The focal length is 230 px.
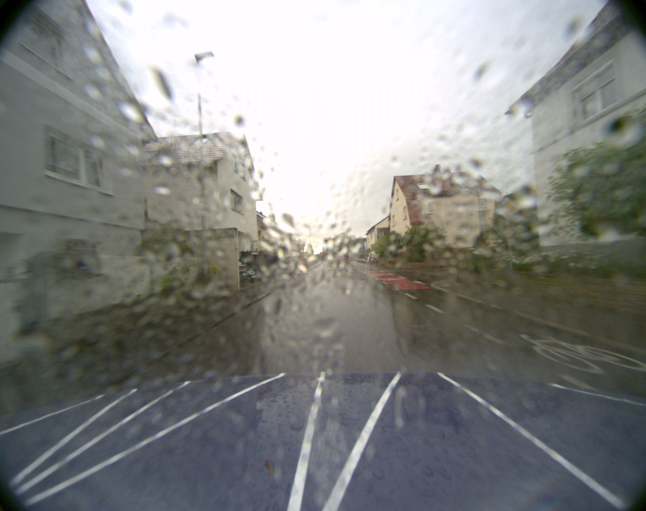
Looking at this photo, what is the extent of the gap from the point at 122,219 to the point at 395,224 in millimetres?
27485

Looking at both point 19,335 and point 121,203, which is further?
point 121,203

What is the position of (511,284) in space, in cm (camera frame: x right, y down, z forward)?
(627, 89, 761)

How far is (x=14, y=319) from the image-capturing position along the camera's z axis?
320 centimetres

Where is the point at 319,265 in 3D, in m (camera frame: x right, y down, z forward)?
(-0.95, 1.32, 42.01)

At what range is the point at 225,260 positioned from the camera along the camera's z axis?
33.5ft

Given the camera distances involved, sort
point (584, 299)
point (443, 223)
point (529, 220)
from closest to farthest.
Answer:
point (584, 299)
point (529, 220)
point (443, 223)

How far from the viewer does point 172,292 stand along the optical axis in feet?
19.5

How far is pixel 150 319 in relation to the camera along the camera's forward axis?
5303 millimetres

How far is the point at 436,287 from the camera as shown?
10.2 metres

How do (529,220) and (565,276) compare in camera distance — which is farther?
(529,220)

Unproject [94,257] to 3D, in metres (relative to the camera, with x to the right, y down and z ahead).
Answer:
(-6.51, -0.02, 6.43)

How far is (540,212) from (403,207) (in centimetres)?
1783

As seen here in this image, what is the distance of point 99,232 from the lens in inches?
255

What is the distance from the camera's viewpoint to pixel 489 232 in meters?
10.4

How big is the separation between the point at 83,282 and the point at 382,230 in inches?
1827

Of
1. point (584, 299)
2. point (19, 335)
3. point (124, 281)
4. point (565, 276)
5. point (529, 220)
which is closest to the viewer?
point (19, 335)

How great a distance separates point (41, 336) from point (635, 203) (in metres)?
10.5

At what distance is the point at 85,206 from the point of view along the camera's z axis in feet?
19.9

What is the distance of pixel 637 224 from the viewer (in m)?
4.65

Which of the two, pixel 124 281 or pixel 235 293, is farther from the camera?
pixel 235 293

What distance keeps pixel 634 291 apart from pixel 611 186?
2.20 meters

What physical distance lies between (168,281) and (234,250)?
14.5 feet
